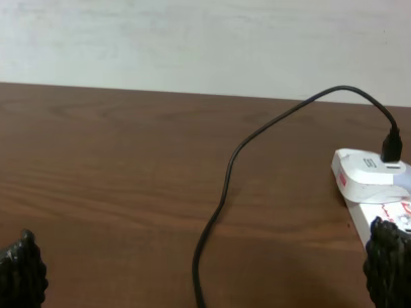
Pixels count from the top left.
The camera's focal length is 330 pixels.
### camera distance: the socket at (402, 215) less than pixel (161, 143)?
Yep.

### Pixel (375, 255) — depth? No need to be exact.
~88 mm.

### In this image, which is closer: pixel (66, 247) or pixel (257, 61)?
Pixel (66, 247).

### How far does pixel (92, 245) lie from the point of view of this shot? No need to be exact.
~310 mm.

### What depth would a depth sensor at the camera report for pixel (219, 241)? No need to be exact.
~316 mm.

### What's the z-distance of pixel (222, 17) from the camera? No need to be exact.
~544 mm.

